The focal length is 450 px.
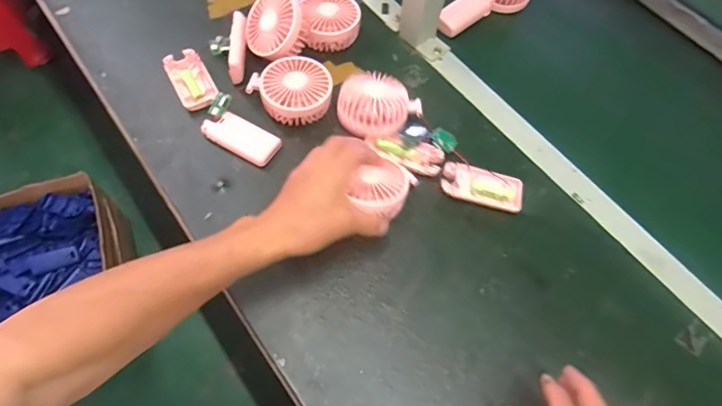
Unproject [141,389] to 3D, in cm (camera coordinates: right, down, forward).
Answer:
(-52.3, 44.5, 107.6)

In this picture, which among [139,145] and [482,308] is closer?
[482,308]

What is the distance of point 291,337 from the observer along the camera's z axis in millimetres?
450

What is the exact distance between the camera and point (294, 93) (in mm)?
553

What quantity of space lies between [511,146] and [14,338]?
55.3 cm

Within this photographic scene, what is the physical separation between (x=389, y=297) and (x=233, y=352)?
758 mm

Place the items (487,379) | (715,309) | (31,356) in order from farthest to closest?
(715,309) → (487,379) → (31,356)

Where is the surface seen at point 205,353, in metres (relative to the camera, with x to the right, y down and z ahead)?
(-0.379, 0.368, 1.102)

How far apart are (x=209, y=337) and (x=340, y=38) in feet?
2.668

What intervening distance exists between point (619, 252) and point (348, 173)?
336 mm

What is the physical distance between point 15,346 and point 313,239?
242mm

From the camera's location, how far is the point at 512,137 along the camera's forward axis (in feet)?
1.975

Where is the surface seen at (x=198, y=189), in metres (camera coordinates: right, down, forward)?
(-0.187, -0.016, 0.522)

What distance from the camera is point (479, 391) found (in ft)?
1.438

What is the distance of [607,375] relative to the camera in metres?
0.452

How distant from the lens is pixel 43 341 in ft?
1.128

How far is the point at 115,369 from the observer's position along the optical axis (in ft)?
1.270

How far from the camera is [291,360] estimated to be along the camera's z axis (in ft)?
1.442

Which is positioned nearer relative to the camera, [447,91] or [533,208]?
[533,208]

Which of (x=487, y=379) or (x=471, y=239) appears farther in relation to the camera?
(x=471, y=239)

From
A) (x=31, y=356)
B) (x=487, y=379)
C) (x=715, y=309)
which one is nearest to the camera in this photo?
(x=31, y=356)

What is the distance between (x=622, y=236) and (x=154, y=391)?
1.050 metres

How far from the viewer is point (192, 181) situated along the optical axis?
1.731 ft
